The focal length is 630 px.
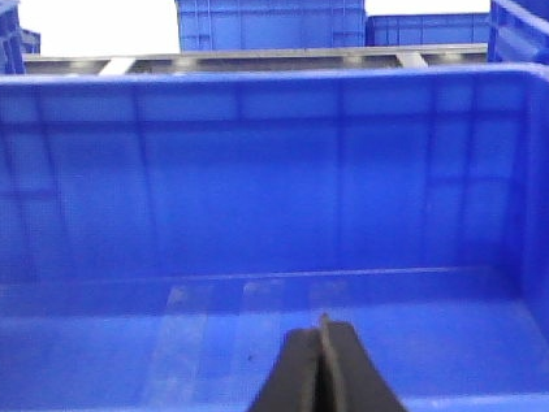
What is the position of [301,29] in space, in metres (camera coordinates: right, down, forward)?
(0.050, -0.332, 1.193)

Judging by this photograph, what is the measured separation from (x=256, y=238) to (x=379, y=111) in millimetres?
129

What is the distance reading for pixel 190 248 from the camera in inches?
18.67

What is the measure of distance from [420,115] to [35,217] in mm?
280

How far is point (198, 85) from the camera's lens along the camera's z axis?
16.55 inches

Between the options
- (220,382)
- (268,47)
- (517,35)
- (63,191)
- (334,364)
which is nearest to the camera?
(334,364)

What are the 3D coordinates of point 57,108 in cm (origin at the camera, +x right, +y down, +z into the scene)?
(-14.2, -6.4, 43.2)

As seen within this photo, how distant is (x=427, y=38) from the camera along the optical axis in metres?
1.38

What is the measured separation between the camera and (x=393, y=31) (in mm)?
1378

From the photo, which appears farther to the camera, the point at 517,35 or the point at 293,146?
the point at 517,35

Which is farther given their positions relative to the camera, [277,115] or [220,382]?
[277,115]

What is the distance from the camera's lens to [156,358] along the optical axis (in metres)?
0.41

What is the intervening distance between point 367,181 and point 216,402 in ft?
0.59

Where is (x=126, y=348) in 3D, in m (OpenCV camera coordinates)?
(-0.094, 0.092, 0.419)

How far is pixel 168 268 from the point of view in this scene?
48.2cm

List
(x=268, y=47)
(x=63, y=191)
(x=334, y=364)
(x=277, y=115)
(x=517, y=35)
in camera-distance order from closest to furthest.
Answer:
(x=334, y=364) < (x=277, y=115) < (x=63, y=191) < (x=517, y=35) < (x=268, y=47)

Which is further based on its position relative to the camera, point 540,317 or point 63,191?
point 63,191

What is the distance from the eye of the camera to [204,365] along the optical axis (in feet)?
1.31

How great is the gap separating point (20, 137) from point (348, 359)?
0.40 m

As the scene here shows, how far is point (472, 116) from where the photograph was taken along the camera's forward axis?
42.1cm

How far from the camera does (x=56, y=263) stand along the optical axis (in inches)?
19.05

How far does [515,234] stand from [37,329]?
13.18 inches

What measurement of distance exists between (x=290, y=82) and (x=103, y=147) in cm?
13.6
